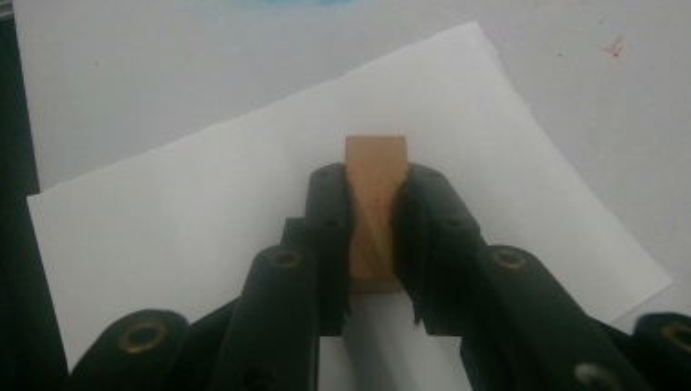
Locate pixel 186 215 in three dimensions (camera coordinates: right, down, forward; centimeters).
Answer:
(-4.5, 0.6, 11.1)

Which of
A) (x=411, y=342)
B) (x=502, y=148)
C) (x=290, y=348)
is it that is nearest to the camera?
(x=290, y=348)

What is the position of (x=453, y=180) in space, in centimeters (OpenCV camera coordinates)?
(3.2, -0.4, 11.9)

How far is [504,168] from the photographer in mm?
121

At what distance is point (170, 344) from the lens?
0.185ft

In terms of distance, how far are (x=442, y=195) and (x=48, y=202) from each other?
108mm

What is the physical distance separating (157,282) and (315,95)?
2.87 inches

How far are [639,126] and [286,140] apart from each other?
11.6 cm

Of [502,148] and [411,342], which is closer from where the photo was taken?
[411,342]

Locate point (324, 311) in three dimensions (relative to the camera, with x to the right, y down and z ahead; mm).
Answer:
(-4, 22, 77)

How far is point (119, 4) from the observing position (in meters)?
0.140

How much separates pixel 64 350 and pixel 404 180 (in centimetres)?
9.3

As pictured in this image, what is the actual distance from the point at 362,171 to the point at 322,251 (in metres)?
0.027

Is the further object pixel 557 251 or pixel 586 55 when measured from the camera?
pixel 586 55

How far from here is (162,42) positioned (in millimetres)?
134

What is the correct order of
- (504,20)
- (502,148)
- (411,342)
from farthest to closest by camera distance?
(504,20) > (502,148) > (411,342)

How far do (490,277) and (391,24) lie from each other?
0.354 feet

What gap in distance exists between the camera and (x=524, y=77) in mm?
136

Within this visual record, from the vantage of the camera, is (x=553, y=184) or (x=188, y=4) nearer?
(x=553, y=184)

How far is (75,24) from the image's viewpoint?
13.5cm

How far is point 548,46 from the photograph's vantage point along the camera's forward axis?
0.142 meters

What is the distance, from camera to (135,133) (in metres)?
0.120

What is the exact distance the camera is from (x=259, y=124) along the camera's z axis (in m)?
0.124
